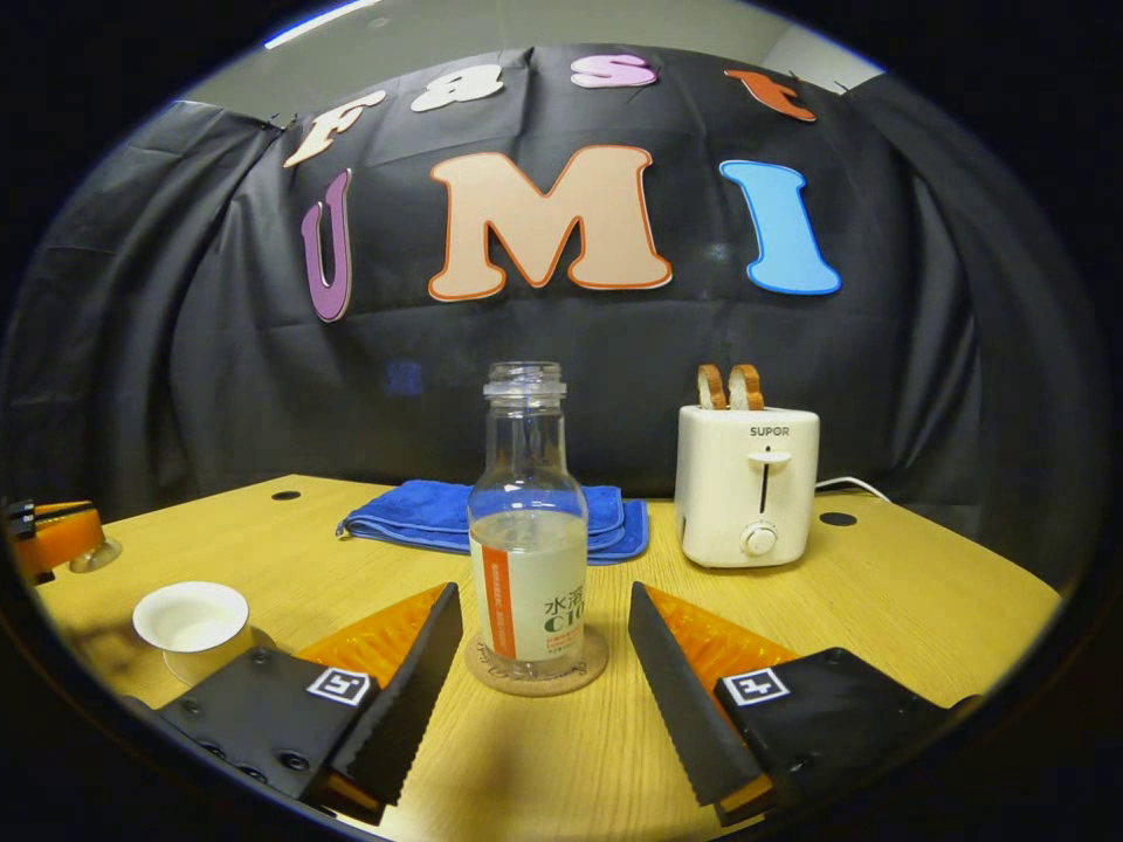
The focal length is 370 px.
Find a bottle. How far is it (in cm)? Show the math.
Pixel: (529, 506)
Edge pixels: (469, 519), (587, 519)
Span in pixels = 587 - 469 = 118 px
Real span: about 5.6 cm
Distance = focal length * real span / span in pixels = 370 * 5.6 / 118 = 17.6 cm
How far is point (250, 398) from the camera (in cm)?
66.3
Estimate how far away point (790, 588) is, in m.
0.26
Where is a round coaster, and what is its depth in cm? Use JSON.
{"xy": [502, 682], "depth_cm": 17.0}
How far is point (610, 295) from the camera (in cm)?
50.9
